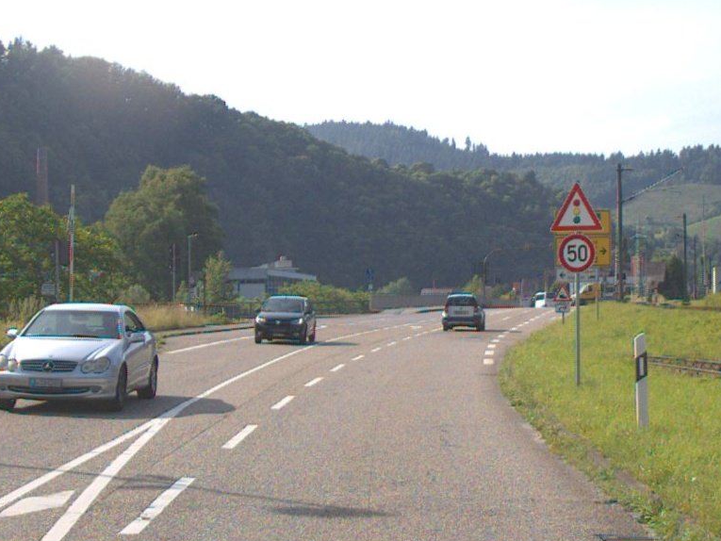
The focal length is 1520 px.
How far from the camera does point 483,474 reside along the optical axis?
42.1ft

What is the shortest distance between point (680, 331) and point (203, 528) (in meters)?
36.5

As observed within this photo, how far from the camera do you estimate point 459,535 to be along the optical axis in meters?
9.60

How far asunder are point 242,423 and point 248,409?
2.35m

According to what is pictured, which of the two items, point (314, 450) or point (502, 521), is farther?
point (314, 450)

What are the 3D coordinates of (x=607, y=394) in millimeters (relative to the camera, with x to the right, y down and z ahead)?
(3288, 1580, 20190)

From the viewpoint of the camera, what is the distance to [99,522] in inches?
377

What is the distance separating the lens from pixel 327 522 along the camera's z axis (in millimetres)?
9975

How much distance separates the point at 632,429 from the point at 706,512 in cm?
504

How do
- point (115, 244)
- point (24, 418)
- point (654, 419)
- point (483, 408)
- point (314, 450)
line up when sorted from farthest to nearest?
point (115, 244)
point (483, 408)
point (24, 418)
point (654, 419)
point (314, 450)

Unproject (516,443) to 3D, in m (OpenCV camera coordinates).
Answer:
(1.61, 1.70, 15.57)

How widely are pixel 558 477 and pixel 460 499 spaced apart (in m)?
1.73

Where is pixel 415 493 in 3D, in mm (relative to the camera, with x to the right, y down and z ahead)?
(418, 1614, 11517)

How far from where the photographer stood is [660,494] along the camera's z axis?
11.0 metres

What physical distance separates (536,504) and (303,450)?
390 centimetres

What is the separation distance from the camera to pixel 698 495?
10.6 meters

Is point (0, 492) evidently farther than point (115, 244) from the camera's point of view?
No

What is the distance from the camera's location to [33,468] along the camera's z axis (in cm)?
1253

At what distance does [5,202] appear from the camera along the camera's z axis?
254 ft

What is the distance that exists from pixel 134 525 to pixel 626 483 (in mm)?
4294

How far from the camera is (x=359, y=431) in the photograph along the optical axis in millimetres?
16900

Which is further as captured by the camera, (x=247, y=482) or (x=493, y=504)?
(x=247, y=482)

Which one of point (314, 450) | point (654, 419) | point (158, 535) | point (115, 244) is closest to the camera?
point (158, 535)
